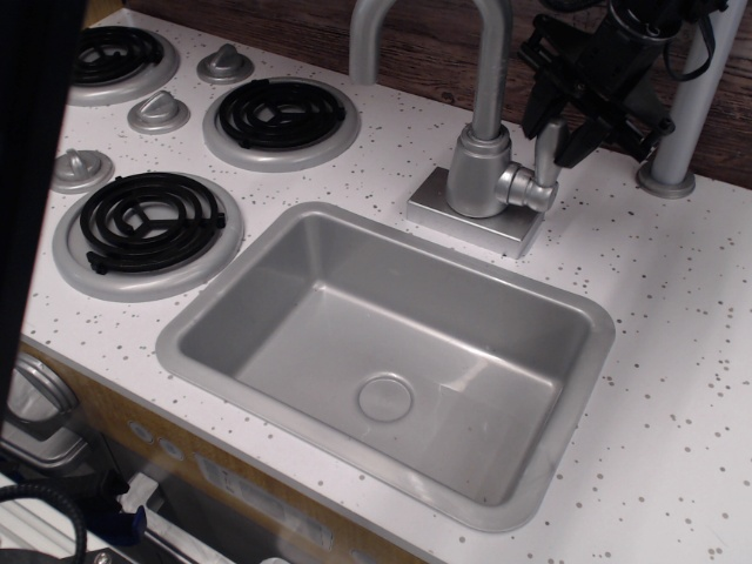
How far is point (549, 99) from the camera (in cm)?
42.8
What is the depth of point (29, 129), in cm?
13.9
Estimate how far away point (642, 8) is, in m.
0.361
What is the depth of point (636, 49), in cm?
37.5
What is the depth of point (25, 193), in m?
0.145
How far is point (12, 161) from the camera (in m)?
0.140
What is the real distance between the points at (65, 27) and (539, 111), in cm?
34.9
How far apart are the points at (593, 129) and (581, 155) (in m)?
0.022
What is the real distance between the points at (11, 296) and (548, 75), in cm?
34.4
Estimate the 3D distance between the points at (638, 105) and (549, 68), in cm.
5.6
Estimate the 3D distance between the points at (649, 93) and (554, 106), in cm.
5.9
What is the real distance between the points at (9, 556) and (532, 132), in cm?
36.4
